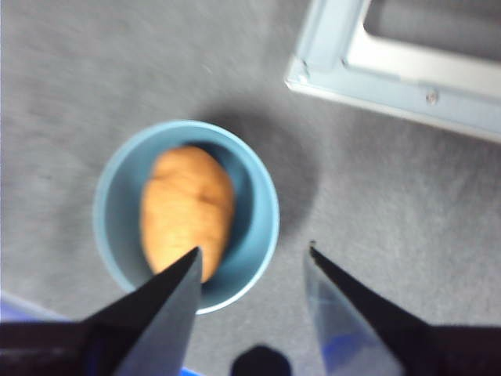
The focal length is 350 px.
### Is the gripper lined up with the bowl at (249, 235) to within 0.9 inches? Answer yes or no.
No

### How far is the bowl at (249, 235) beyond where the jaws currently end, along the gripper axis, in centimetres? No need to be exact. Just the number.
11

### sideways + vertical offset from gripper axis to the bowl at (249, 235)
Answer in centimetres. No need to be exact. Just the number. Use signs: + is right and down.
-1, 5

